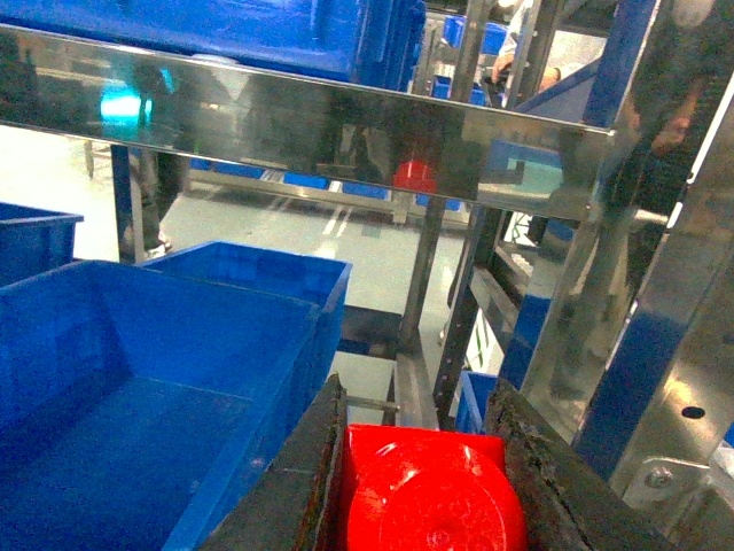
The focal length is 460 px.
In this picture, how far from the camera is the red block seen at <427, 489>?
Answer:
Somewhere near 0.070 m.
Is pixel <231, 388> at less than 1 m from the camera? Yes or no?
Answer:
Yes.
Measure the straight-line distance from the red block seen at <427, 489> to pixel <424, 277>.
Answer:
My estimate is 0.963 m.
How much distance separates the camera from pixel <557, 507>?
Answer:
I'd say 0.069 m.
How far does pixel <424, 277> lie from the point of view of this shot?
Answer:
1.027 m or so.
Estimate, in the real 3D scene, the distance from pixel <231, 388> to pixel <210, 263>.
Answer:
Just about 0.443 m.
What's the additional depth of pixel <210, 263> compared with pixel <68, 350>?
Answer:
Approximately 0.419 m.
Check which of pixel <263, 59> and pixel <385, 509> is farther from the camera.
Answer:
Pixel <263, 59>, it's more distant.
